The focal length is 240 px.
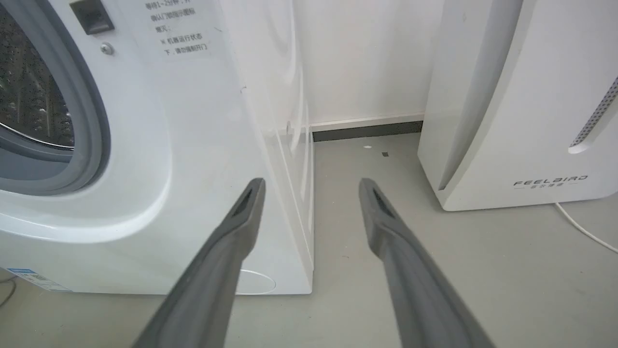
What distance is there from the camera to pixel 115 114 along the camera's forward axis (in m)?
0.21

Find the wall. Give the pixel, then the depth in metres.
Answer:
(362, 58), 0.643 metres

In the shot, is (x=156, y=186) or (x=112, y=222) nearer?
(x=156, y=186)

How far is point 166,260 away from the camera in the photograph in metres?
0.35

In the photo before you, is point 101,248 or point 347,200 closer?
point 101,248

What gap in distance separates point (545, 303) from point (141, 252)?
664 mm

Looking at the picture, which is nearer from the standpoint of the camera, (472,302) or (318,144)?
(472,302)

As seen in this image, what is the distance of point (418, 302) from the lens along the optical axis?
0.205ft

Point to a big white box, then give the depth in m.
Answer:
[521,107], 0.342 m

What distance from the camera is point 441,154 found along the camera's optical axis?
1.685ft

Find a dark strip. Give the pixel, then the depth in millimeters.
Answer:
(366, 130), 797 millimeters

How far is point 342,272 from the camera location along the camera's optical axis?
483mm

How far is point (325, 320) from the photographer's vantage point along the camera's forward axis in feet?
1.39

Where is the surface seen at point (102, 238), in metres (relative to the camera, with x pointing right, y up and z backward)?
(-0.289, -0.093, -0.322)

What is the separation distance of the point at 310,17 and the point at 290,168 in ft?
1.52

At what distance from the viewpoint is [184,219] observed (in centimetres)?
28.1

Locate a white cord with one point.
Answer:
(587, 234)

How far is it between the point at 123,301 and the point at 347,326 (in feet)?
1.55

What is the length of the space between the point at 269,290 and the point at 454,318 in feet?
1.39

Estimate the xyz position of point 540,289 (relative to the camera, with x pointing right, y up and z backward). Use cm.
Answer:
(41.6, -21.0, -40.4)

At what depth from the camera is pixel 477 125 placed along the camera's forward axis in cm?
41.7
